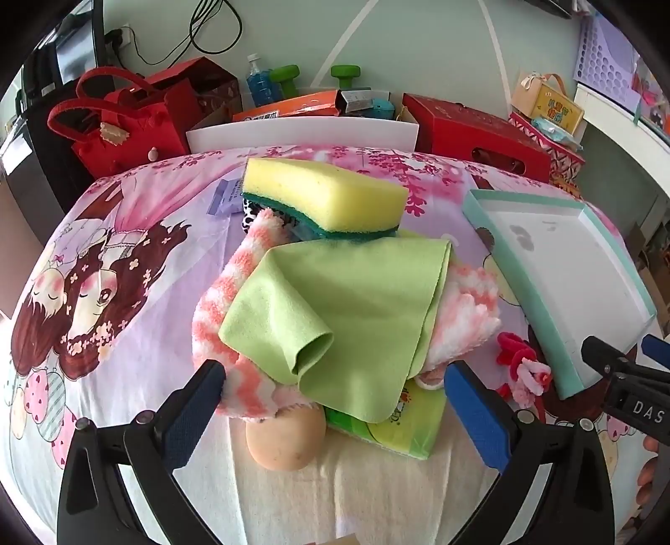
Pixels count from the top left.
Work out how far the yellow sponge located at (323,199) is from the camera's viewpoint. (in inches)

4.7 in

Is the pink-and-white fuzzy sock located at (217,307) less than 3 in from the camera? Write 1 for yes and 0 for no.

0

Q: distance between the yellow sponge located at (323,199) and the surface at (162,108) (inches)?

15.7 in

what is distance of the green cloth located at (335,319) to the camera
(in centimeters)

12.7 cm

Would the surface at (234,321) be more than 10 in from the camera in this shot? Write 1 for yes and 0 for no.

0

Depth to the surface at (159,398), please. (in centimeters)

13.3 cm

